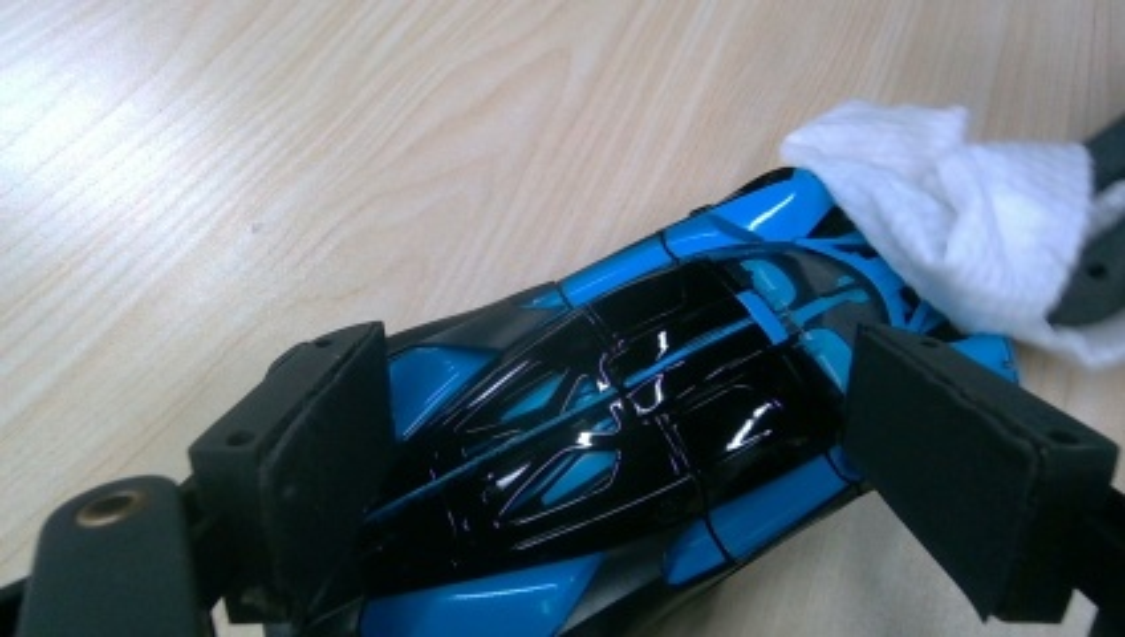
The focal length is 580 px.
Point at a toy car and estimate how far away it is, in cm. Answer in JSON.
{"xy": [619, 404], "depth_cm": 9.3}
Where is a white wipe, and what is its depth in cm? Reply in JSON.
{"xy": [977, 216], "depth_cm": 11.2}
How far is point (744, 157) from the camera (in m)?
0.167
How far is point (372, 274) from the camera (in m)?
0.147
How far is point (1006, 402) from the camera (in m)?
0.066
